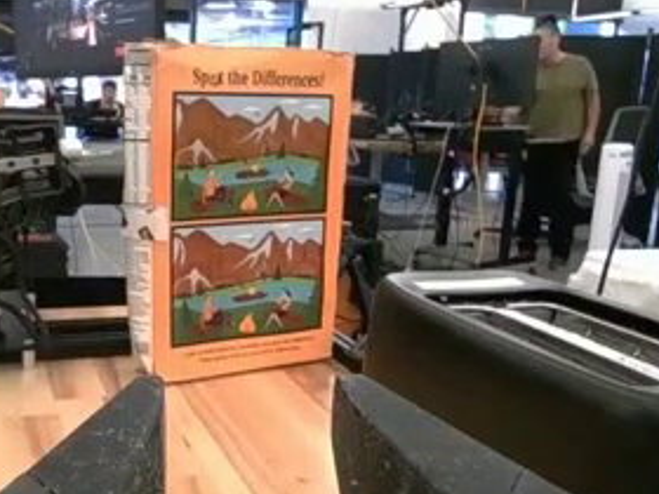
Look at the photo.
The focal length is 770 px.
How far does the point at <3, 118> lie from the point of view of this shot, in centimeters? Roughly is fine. 59 cm.
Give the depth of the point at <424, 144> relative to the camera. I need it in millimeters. 4854 mm.
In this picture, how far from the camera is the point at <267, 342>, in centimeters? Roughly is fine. 74 cm.
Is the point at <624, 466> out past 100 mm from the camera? Yep.
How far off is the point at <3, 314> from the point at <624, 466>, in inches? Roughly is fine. 25 in.
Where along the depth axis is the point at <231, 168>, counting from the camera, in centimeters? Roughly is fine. 68 cm.
